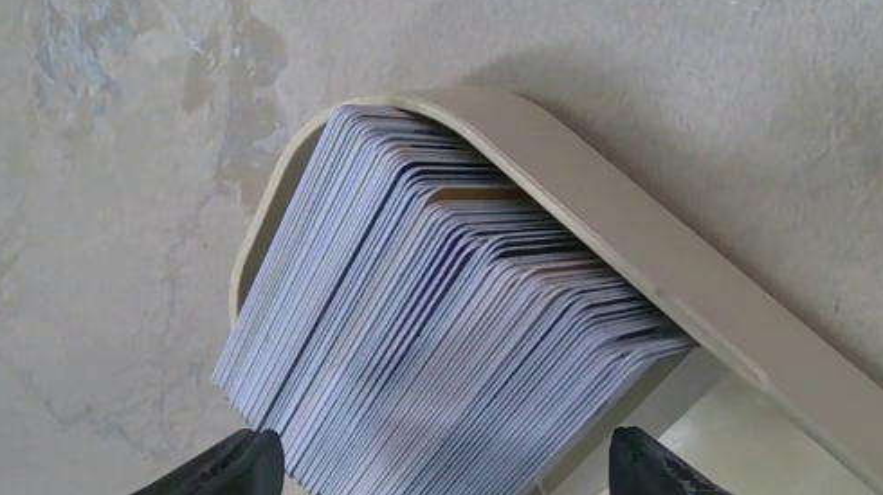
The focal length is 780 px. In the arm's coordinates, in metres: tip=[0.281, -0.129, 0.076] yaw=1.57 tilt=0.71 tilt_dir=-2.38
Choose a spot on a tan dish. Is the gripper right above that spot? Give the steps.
Tan dish: pixel (867, 447)
Going straight down, the gripper lands at: (455, 436)
Error right in the picture ≈ 0.070 m
Error up in the picture ≈ 0.006 m
Picture right, in the arm's axes = (cos(yaw), sin(yaw)) = (cos(1.57), sin(1.57)) = (0.001, 1.000)
Picture up, in the arm's axes = (-sin(yaw), cos(yaw)) = (-1.000, 0.001)
Move = error right · picture right + error up · picture up = 0.070 · (0.001, 1.000) + 0.006 · (-1.000, 0.001) = (-0.006, 0.070) m
Goal = tip + move = (0.281, -0.129) + (-0.006, 0.070) = (0.275, -0.059) m
Length of the move = √((-0.006)² + 0.070²) = 0.070 m
Lined up (within 0.02 m)? 0.070 ≥ 0.02, so no
